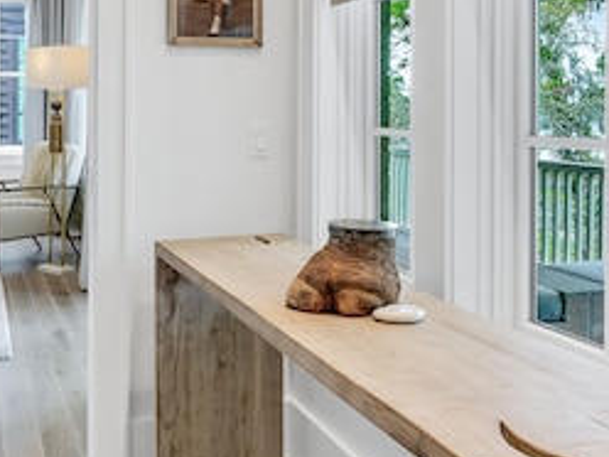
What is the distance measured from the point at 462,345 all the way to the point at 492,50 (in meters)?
0.73

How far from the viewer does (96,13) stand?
2147mm

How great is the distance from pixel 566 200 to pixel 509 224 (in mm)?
133

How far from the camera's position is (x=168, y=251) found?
6.99 ft

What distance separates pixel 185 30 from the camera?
7.30 ft

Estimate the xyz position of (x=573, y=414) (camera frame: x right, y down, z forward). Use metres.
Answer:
(0.35, 0.24, 1.10)

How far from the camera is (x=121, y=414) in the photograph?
2.34m

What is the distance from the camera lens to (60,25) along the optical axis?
7.10 meters

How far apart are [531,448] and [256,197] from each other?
5.09 ft

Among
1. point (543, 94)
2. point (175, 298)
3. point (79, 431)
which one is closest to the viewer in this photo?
point (543, 94)

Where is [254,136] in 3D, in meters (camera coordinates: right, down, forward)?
(-0.17, -0.30, 2.39)

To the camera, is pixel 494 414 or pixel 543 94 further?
pixel 543 94

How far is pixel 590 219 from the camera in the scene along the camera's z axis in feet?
5.55

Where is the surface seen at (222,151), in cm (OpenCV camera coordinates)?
(-27, -25, 236)

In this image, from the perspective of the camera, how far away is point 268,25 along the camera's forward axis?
2.36 m

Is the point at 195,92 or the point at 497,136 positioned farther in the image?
the point at 195,92

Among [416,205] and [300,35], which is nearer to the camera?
[416,205]

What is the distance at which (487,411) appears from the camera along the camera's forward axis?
1091mm

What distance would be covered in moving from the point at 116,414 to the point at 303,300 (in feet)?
3.52

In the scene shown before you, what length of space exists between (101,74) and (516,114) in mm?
1162

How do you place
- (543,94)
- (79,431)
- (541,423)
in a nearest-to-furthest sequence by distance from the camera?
(541,423) → (543,94) → (79,431)

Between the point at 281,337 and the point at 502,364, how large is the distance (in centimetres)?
38

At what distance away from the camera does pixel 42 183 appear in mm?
5427
